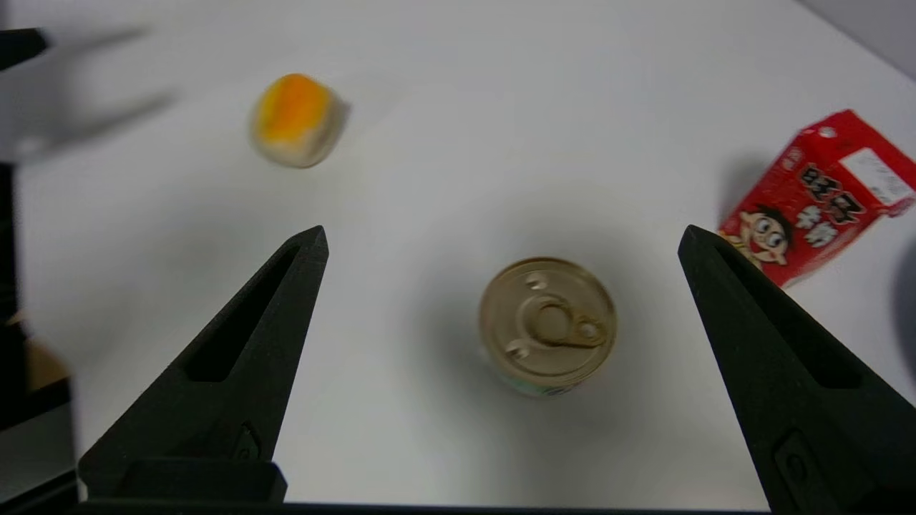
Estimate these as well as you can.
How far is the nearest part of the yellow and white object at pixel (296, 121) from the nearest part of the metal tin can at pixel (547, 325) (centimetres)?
15.2
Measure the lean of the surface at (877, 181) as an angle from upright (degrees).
84
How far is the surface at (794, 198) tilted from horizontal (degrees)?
89
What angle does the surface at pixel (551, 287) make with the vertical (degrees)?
85
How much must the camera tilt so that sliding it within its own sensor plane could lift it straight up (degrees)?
61
